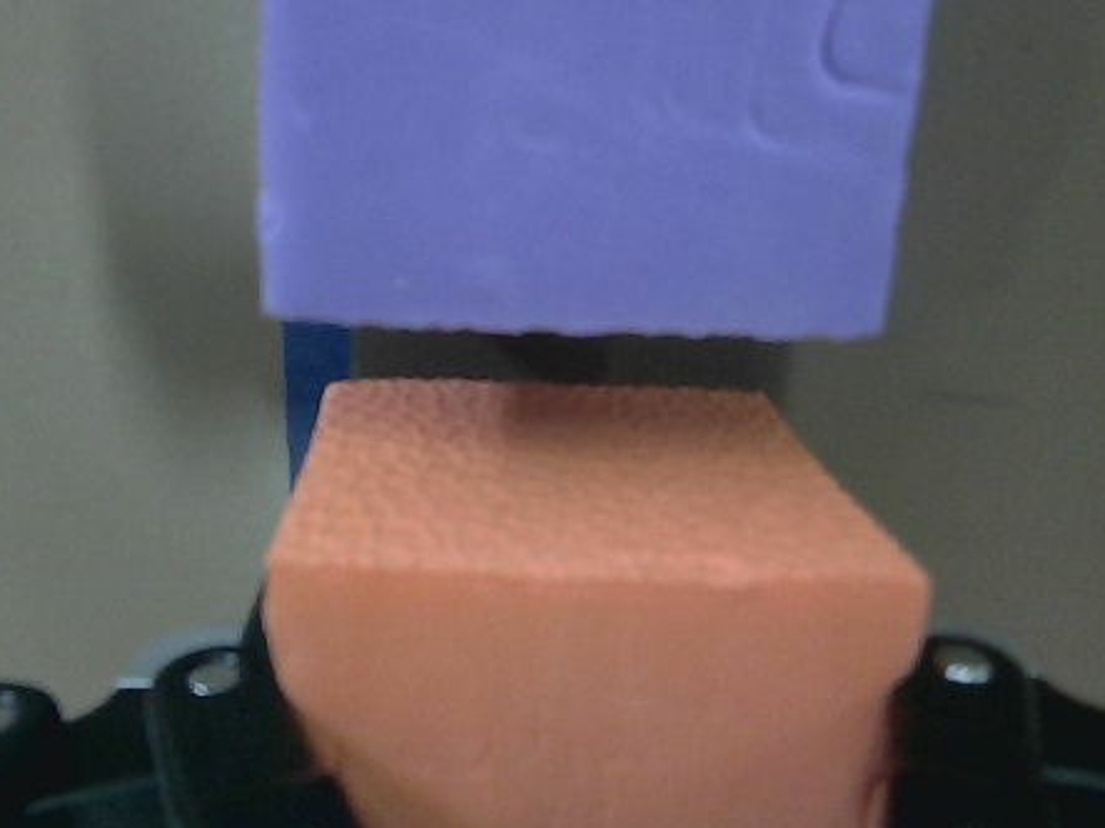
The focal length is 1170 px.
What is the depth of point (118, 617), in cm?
18.6
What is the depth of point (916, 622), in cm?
10.5
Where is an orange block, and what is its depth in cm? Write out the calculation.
Location: (584, 557)
Edges: (268, 628), (924, 628)
Span in the image = 924 − 268 = 656 px
Physical span ≈ 5.9 cm
Depth = focal length × physical span / span in the image = 1170 × 5.9 / 656 = 10.5 cm
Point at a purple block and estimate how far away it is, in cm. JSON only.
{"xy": [612, 8], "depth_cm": 10.2}
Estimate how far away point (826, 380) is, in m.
0.17
